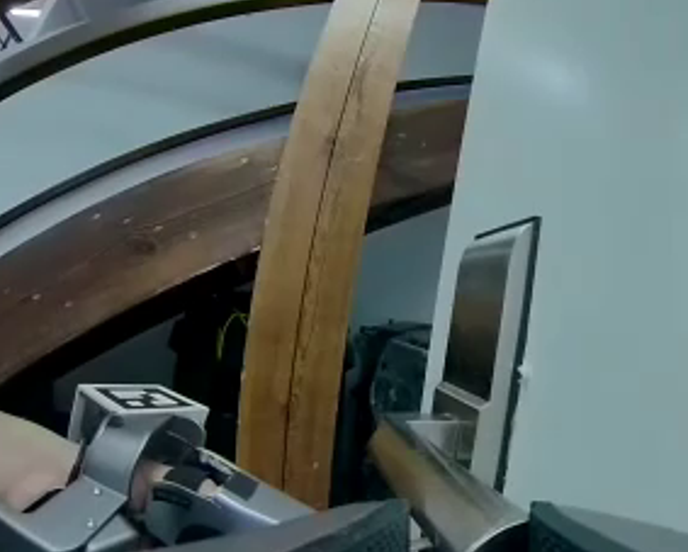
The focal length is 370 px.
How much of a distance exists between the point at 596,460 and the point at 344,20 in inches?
30.00

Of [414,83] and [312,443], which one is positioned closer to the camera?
[312,443]

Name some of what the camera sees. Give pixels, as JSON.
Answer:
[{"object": "door handle", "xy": [429, 465]}]

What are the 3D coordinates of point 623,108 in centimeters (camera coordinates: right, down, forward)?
(11.7, -8.2, 12.8)

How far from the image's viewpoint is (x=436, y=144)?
2.714 feet

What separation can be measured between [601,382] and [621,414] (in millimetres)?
16

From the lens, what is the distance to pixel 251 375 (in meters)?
0.57

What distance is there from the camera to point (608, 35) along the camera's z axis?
5.69 inches

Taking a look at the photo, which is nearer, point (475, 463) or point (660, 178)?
point (660, 178)

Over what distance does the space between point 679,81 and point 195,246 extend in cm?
73.3

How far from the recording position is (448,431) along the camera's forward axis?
6.90 inches

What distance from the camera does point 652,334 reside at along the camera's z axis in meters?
0.09

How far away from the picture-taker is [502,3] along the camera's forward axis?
0.30 m

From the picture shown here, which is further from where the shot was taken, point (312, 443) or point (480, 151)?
point (312, 443)

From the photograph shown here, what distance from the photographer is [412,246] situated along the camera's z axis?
2.11m

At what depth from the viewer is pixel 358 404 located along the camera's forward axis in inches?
49.07

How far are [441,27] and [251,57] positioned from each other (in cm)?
121.6

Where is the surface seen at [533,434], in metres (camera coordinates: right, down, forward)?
(0.086, 0.075, 0.146)
